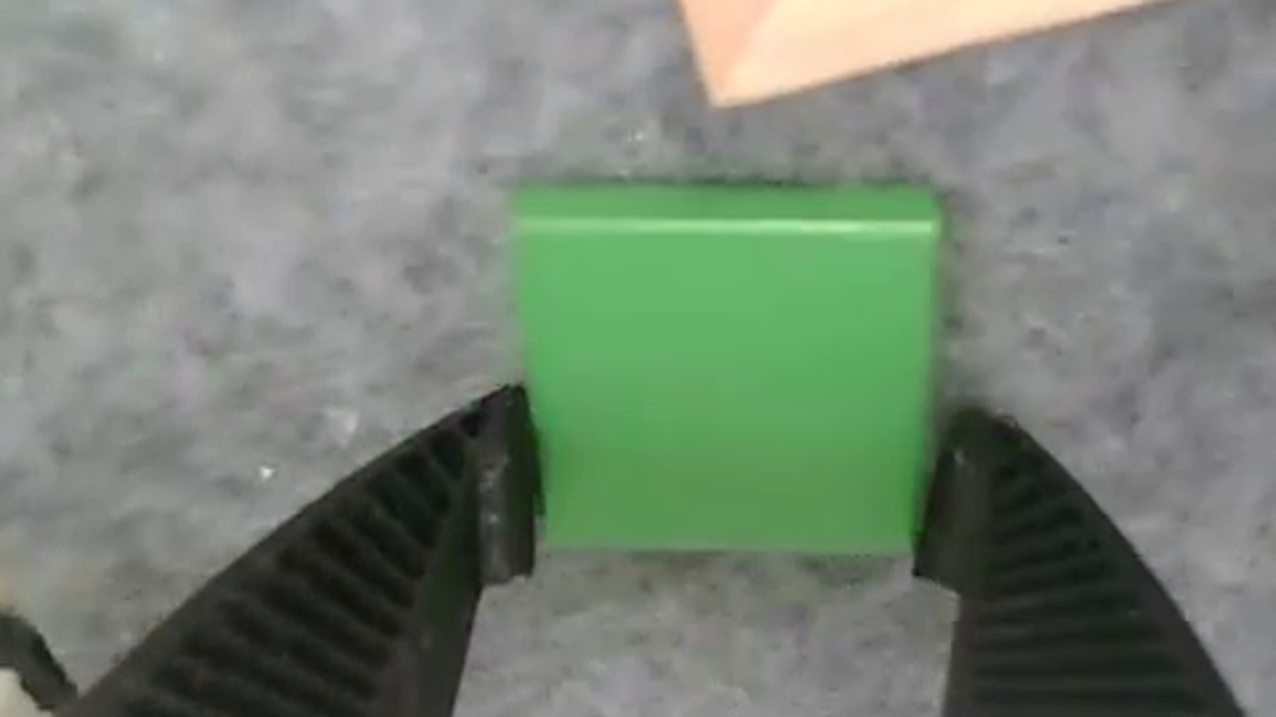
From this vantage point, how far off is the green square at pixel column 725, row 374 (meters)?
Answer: 0.119 m.
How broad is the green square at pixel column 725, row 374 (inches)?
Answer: 1.6 in.
